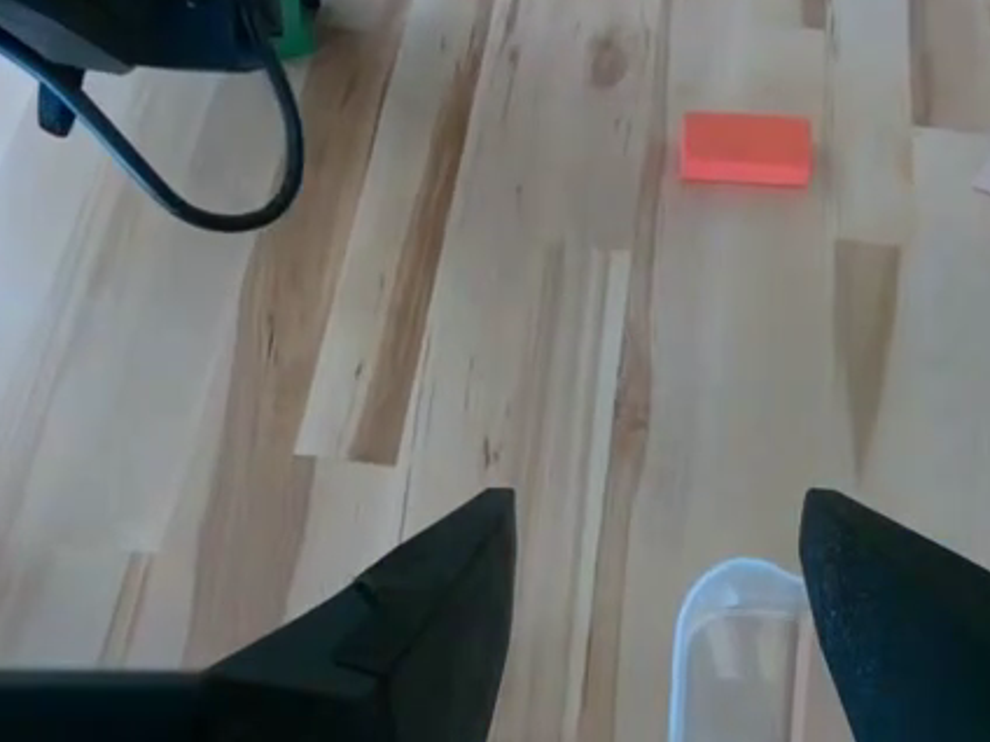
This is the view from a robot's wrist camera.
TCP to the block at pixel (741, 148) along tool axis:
278 mm.
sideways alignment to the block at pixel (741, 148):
54 mm right.
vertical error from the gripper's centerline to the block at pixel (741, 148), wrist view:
44 mm up.
